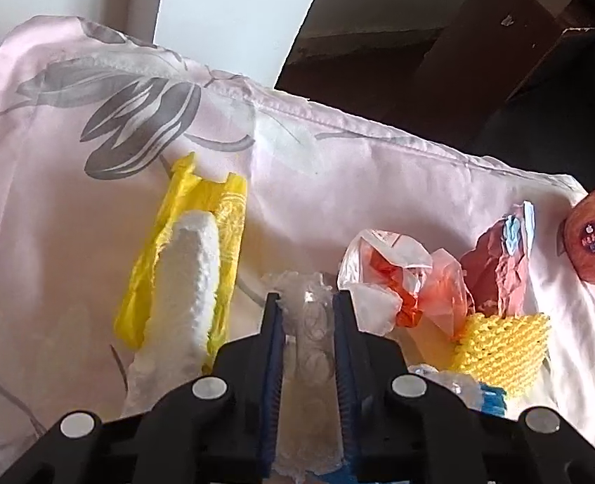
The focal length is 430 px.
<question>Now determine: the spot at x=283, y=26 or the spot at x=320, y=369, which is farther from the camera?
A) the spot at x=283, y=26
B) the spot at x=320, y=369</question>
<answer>A</answer>
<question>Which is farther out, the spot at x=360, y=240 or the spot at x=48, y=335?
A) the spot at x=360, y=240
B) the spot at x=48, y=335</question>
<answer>A</answer>
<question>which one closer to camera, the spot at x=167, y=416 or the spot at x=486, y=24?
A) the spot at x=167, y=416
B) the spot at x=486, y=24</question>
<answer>A</answer>
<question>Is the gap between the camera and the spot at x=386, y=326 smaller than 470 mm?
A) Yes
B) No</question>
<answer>A</answer>
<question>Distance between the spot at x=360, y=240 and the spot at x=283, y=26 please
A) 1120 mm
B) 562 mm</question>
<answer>B</answer>
